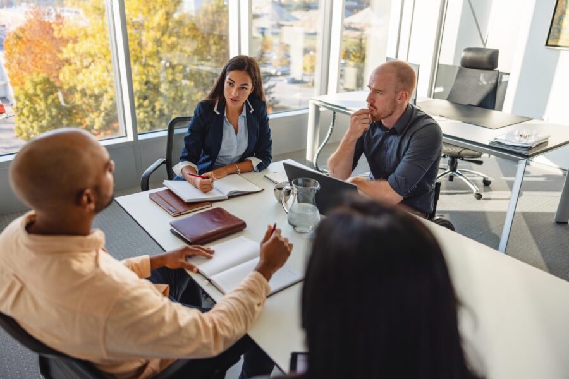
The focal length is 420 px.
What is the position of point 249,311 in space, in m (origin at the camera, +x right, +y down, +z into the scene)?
(-0.09, 0.32, 1.12)

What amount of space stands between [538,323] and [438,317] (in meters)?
0.77

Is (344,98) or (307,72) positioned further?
(307,72)

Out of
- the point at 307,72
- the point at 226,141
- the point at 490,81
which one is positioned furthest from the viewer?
the point at 307,72

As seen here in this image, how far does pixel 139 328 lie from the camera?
909 millimetres

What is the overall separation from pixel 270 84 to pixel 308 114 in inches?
25.7

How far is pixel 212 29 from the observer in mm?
3908

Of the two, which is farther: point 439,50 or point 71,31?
point 439,50

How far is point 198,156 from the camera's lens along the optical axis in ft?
7.97

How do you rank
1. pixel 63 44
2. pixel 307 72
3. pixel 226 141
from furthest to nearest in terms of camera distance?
pixel 307 72 → pixel 63 44 → pixel 226 141

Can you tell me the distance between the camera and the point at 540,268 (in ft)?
9.05

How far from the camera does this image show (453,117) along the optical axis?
3471mm

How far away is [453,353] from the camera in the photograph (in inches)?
24.1

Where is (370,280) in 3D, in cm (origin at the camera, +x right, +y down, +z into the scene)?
(11, 12, 56)

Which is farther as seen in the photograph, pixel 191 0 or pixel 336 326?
pixel 191 0

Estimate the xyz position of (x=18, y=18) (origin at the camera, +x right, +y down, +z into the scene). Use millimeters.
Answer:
(-1876, -1207, 2984)

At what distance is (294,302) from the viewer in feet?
4.03

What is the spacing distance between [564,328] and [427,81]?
4581mm

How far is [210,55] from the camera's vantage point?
398 cm

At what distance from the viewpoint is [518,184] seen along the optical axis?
2.61 meters

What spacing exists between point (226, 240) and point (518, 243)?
2.45 meters

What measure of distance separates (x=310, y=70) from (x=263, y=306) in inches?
159

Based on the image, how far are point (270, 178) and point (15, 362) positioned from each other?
144 centimetres
